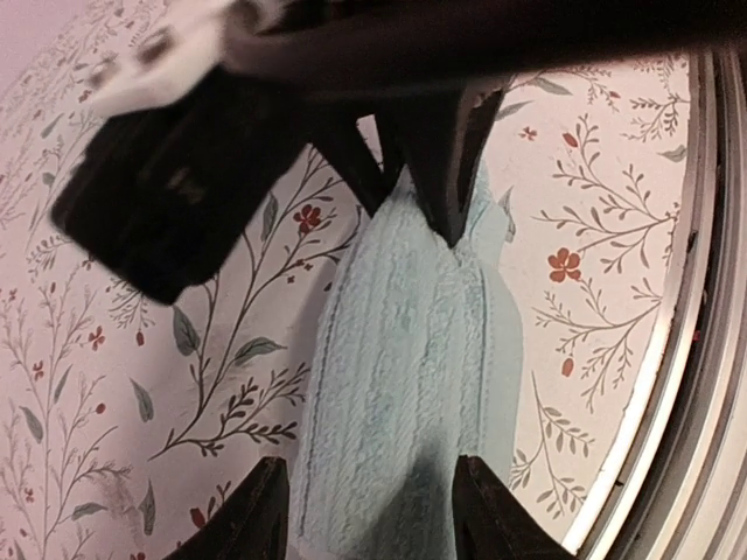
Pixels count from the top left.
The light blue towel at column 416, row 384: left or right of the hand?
Going by the photo, right.

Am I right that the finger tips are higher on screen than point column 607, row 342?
No.

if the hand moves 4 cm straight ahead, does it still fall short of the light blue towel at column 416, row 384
no

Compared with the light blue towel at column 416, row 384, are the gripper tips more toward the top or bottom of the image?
The gripper tips are closer to the bottom edge than the light blue towel at column 416, row 384.

